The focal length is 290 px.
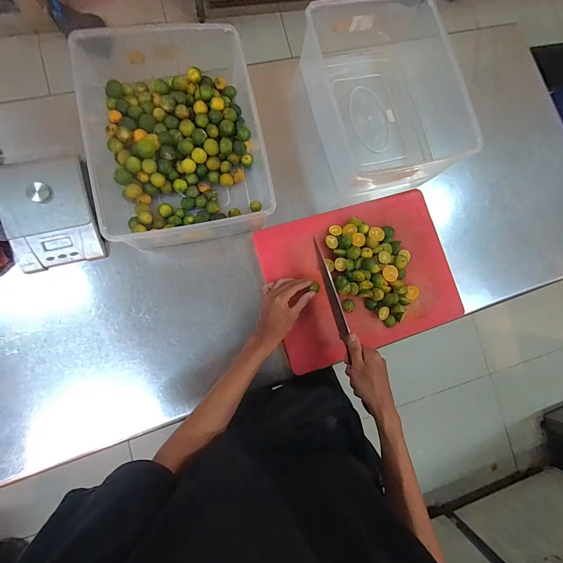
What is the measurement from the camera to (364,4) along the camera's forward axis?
1.959 feet

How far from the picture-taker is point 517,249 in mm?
684

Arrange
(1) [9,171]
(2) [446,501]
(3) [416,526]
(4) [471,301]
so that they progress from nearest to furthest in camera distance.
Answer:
(3) [416,526]
(1) [9,171]
(4) [471,301]
(2) [446,501]

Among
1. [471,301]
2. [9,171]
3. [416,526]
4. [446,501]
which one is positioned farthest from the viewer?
[446,501]

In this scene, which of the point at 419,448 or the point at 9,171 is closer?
the point at 9,171

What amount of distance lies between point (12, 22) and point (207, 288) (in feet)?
5.611

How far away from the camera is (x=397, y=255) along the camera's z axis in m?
0.605

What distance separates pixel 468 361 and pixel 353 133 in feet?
4.680

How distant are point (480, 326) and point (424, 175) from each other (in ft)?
4.031

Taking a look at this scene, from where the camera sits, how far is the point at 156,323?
0.575 metres

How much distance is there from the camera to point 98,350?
1.816 feet

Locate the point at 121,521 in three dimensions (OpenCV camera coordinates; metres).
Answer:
(-0.152, 0.227, 0.284)

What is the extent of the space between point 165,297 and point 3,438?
355mm

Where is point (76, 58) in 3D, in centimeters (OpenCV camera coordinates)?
(-33.6, -36.6, 48.3)

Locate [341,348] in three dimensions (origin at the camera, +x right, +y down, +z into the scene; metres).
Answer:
(0.116, 0.128, 0.564)

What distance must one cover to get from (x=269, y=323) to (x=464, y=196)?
562 mm

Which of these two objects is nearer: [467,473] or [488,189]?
[488,189]

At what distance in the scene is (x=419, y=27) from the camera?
630 millimetres

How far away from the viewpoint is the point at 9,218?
0.516 meters

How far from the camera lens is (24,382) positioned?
52.9cm

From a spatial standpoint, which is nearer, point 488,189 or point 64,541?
point 64,541

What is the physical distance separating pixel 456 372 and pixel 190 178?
63.66 inches

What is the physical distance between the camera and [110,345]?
0.558 meters
